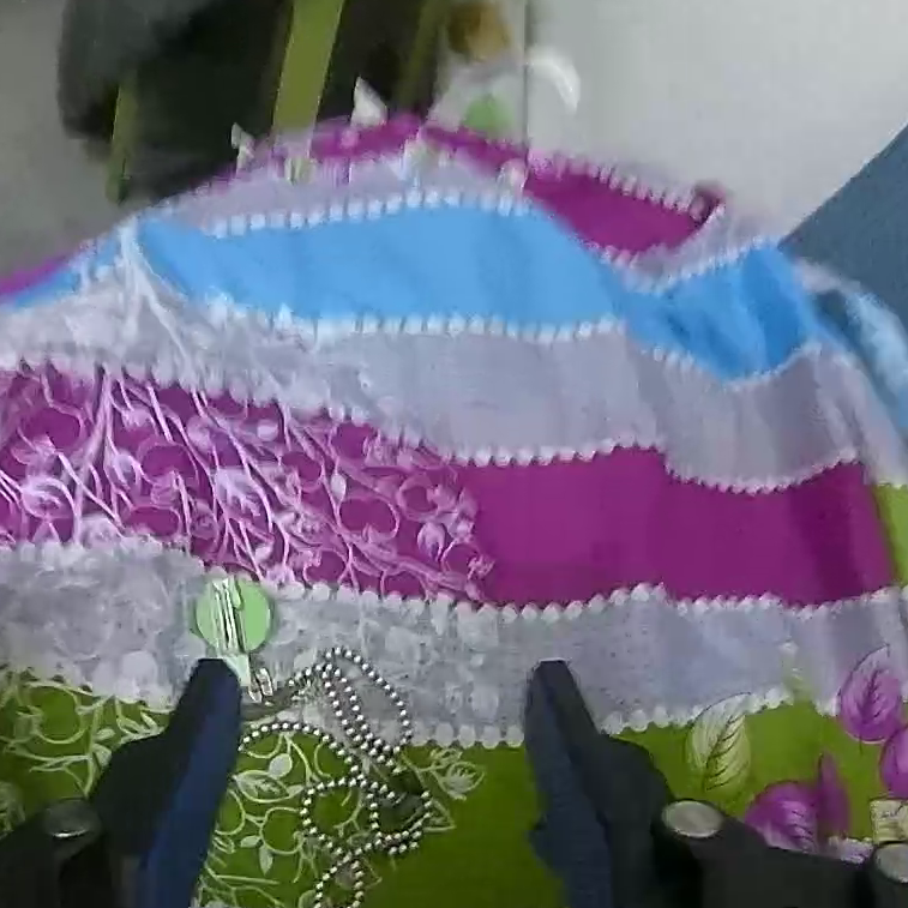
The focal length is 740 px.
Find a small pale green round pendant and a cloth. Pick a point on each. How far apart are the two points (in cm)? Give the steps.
Small pale green round pendant: at (229, 612), depth ≈ 22.8 cm
Cloth: at (495, 412), depth ≈ 29.8 cm
Gap across the image ≈ 11.7 cm
Depth gap = 29.8 - 22.8 = 7.0 cm
Distance = √(gap across the image² + depth gap²) = √(11.7² + 7.0²) = 13.6 cm
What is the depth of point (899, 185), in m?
0.29
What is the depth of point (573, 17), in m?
0.61
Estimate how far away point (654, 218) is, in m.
0.37
